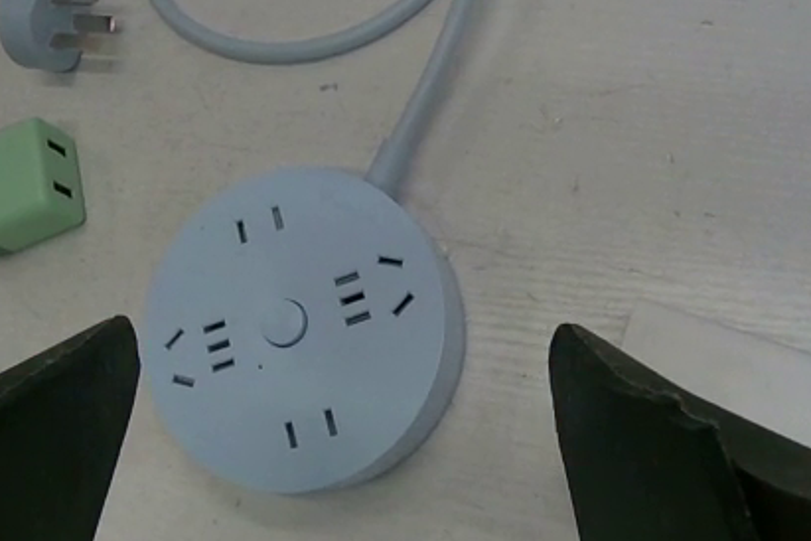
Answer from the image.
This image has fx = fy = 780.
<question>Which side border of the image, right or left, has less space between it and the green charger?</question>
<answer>Left</answer>
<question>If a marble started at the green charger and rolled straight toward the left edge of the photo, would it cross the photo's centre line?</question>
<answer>No</answer>
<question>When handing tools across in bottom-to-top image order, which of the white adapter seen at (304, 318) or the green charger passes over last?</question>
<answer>The green charger</answer>
